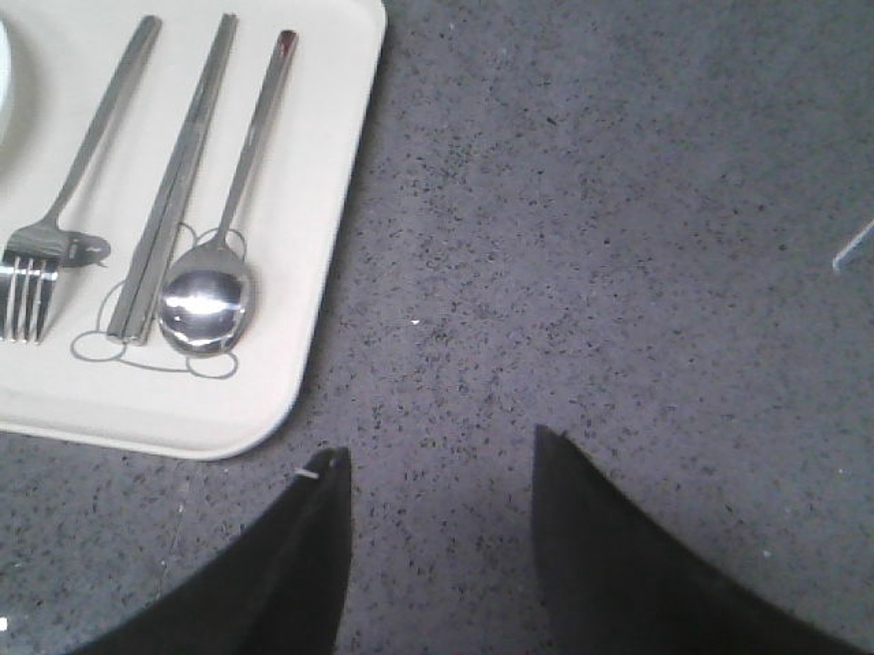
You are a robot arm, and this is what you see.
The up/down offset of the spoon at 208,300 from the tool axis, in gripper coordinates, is 1.0 in down.
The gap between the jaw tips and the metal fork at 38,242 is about 10.0 in.
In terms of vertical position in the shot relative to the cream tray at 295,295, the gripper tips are further down.
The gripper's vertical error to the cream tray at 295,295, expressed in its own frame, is 1.0 in down.
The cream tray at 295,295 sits 7.6 in from the gripper's fingertips.
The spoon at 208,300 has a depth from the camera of 11.3 in.
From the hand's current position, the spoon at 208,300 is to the left.
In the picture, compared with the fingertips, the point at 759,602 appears lower.
